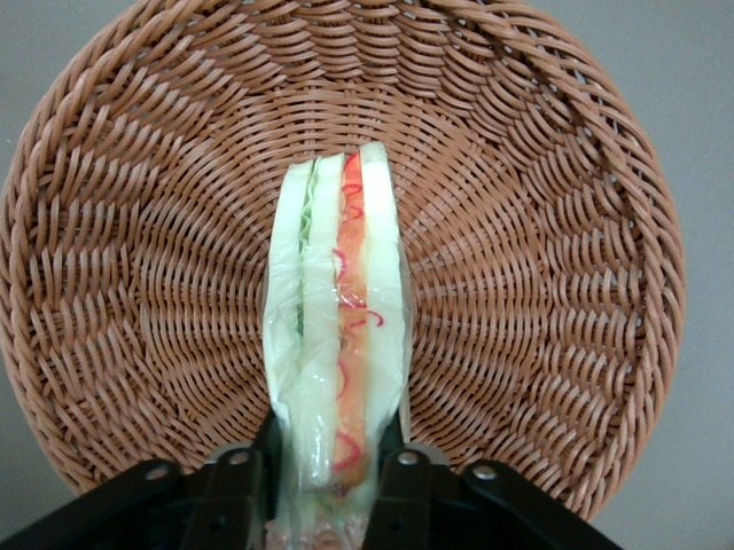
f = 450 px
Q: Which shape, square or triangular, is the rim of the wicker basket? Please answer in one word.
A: Round
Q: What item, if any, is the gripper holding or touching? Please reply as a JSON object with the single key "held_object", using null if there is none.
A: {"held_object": "wrapped sandwich"}
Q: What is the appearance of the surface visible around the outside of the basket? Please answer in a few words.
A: A plain grey surface
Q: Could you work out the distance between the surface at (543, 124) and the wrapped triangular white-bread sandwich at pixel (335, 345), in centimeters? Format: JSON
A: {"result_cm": 12.7}
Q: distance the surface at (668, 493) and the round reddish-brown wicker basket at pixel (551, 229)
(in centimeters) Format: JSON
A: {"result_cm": 17.5}
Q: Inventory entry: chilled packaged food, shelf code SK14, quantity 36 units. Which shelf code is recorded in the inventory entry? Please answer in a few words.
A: Shelf code SK14
